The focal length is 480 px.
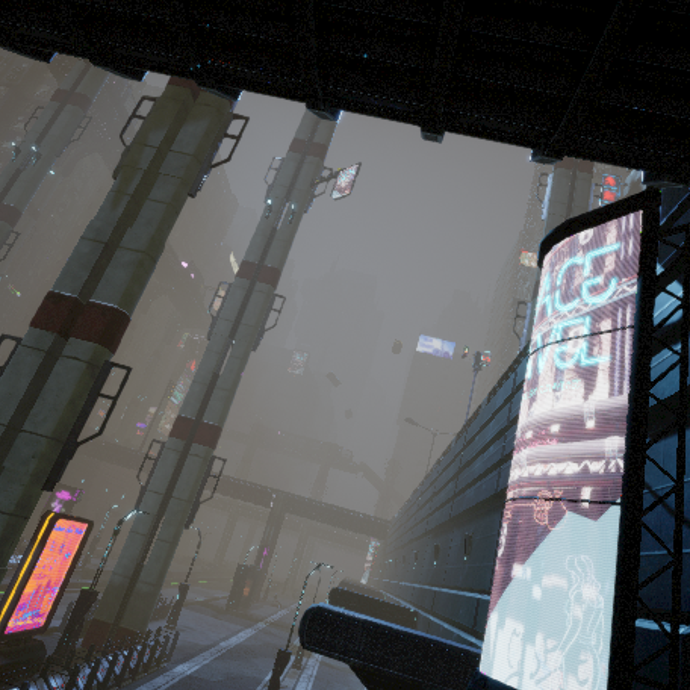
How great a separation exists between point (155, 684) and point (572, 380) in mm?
18180

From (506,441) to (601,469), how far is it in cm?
519

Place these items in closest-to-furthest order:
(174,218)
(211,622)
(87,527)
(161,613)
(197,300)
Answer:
(174,218), (87,527), (161,613), (211,622), (197,300)

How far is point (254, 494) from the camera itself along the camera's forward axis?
54101 millimetres

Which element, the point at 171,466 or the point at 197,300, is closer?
the point at 171,466

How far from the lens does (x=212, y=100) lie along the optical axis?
1612 cm

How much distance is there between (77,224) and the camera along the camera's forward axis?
67790 millimetres

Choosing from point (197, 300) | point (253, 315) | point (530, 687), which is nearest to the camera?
point (530, 687)

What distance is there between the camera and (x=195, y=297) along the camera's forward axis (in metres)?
78.5

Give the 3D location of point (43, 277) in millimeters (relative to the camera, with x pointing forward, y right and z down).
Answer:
(63916, -38784, -8273)

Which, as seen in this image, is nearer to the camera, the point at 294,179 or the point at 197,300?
the point at 294,179

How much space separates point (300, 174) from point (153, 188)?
617 inches

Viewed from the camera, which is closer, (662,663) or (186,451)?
(662,663)

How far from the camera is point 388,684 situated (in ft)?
24.6

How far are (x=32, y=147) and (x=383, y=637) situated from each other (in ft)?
107

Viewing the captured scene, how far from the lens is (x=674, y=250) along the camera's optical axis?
21.0ft

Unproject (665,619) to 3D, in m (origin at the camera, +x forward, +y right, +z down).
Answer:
(4.98, 3.51, 3.02)

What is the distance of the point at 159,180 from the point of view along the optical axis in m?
14.8

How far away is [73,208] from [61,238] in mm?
4464

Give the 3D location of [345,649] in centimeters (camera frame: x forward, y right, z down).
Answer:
(756, 1, 507)

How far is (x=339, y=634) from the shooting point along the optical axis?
766cm

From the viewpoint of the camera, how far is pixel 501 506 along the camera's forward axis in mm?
11693

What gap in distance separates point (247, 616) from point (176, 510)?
24507 mm
